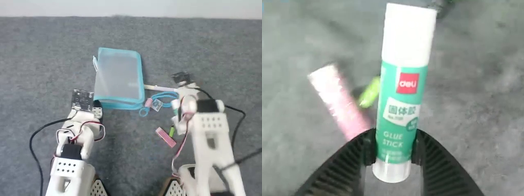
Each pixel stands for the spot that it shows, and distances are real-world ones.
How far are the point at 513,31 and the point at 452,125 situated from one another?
82 mm

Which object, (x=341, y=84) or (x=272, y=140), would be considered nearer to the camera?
(x=341, y=84)

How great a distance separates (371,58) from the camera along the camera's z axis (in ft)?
0.559

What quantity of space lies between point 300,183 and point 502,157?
176mm

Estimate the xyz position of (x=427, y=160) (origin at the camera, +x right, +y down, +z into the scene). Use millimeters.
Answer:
(16, 29, 106)

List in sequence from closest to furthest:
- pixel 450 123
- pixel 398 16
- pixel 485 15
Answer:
pixel 398 16, pixel 485 15, pixel 450 123

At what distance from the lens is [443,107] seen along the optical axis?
17.9 centimetres

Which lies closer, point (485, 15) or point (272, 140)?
point (485, 15)

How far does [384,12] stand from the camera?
160mm

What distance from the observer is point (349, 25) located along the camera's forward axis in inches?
6.45

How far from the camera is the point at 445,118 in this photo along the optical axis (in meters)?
0.182

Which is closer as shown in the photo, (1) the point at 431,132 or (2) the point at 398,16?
(2) the point at 398,16

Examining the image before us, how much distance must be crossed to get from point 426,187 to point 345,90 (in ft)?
0.324

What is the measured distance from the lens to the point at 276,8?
0.163 metres

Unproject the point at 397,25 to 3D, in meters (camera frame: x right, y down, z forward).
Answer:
(0.002, -0.030, 0.096)

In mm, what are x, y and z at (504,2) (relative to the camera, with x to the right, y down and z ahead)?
(75, -65, 153)

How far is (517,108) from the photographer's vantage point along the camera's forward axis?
0.176 metres

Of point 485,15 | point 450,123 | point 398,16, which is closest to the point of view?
point 398,16

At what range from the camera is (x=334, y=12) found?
162mm

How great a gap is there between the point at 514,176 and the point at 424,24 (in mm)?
169

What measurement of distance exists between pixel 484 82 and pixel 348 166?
0.395ft

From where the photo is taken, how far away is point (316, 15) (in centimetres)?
16.3

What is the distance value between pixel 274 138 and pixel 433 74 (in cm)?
13.9
